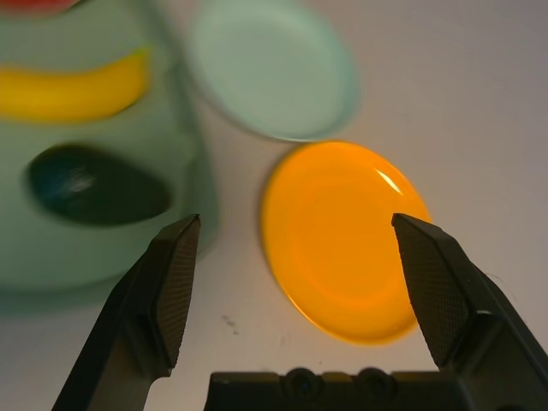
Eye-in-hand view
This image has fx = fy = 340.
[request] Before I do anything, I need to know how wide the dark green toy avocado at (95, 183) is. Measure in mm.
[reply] I'd put it at 58 mm.
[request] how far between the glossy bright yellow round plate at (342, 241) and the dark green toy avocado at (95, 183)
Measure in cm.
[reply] Best guess: 21.7 cm.
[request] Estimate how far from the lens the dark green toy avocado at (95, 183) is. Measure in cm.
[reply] Approximately 25.2 cm.
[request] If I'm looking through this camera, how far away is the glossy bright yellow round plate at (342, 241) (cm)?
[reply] Around 31.9 cm.
